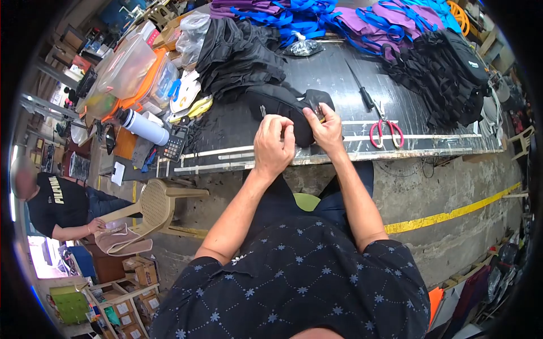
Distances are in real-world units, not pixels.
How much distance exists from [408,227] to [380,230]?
3.637 ft

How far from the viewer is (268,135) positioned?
354mm

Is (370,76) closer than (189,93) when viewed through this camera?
Yes

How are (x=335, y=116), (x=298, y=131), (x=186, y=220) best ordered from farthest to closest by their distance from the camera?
(x=186, y=220)
(x=298, y=131)
(x=335, y=116)

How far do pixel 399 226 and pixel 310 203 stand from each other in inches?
38.75

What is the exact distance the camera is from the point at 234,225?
1.251 ft

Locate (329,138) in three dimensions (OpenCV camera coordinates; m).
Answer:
(0.122, -0.081, 0.379)

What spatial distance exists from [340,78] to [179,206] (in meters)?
1.670

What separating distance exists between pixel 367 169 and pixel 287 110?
1.339 feet

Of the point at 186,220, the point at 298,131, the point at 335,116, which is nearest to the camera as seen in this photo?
the point at 335,116

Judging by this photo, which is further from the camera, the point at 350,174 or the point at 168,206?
the point at 168,206

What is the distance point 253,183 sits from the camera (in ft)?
1.282

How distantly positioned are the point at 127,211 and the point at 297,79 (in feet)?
5.027

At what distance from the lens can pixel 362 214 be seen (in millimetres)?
380

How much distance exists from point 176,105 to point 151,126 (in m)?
0.165

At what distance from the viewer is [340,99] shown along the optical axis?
21.75 inches

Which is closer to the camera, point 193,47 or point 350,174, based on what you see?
point 350,174

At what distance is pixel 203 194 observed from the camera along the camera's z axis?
4.620 feet

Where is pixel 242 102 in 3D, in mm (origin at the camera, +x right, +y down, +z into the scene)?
(-124, -270, 610)

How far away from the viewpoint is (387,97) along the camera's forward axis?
1.701 ft

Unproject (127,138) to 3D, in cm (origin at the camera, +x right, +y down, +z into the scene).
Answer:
(-74.1, -18.0, 62.3)

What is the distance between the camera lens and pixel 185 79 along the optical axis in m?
0.683

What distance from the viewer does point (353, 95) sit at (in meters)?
0.548
